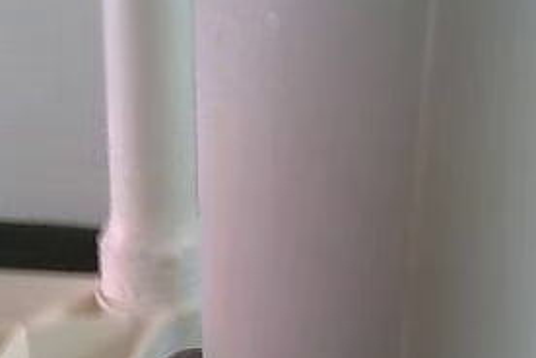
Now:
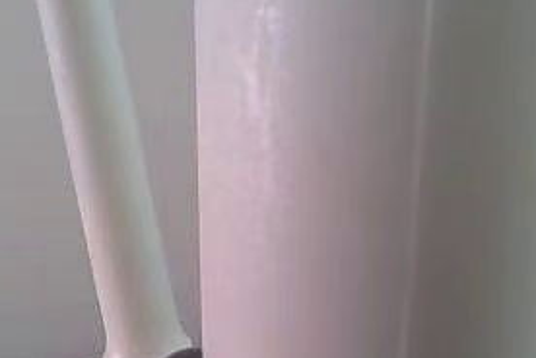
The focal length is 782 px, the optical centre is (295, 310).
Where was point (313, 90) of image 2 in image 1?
moved
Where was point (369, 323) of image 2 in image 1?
moved
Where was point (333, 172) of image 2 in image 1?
moved
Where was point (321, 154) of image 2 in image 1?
moved
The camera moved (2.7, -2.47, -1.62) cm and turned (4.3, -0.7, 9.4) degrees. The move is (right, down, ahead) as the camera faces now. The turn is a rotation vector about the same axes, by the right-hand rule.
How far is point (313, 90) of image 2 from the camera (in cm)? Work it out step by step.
In image 1: it moved, so can't triangulate
Estimated depth ≈ 5.8 cm
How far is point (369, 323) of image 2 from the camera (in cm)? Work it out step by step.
In image 1: it moved, so can't triangulate
Estimated depth ≈ 5.9 cm
